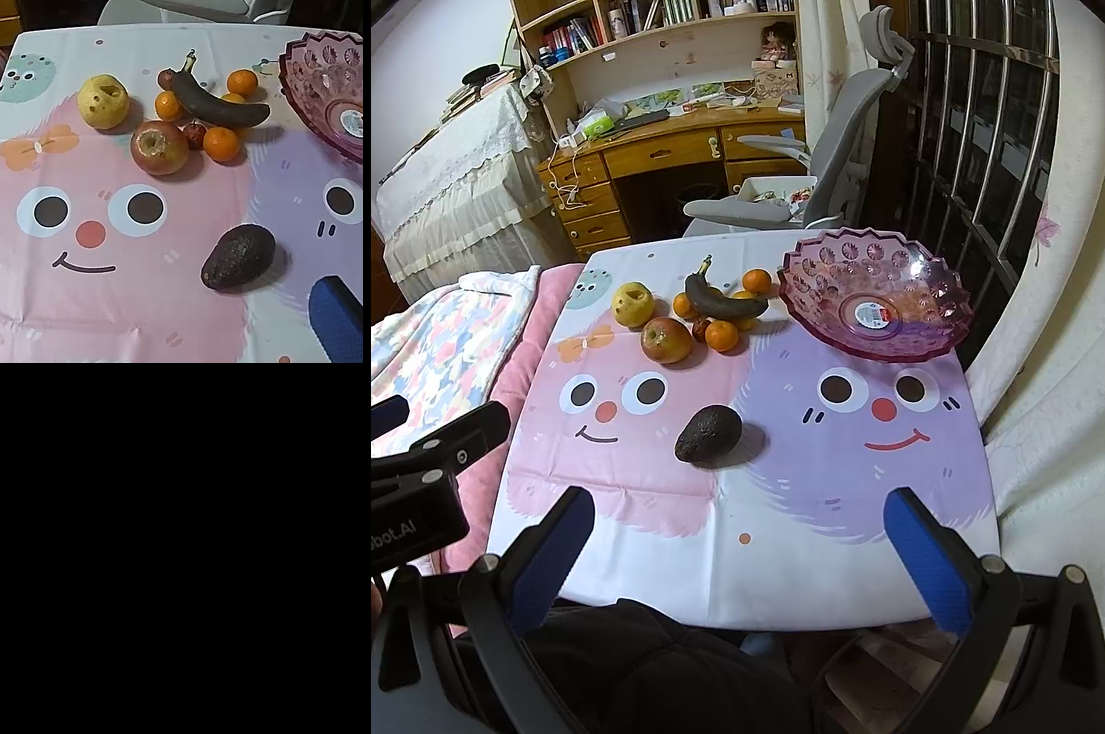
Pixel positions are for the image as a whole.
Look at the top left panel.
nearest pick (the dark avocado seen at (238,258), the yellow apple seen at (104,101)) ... the dark avocado
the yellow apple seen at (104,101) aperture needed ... 7cm
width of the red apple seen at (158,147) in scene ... 7cm
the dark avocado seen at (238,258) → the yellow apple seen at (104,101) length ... 25cm
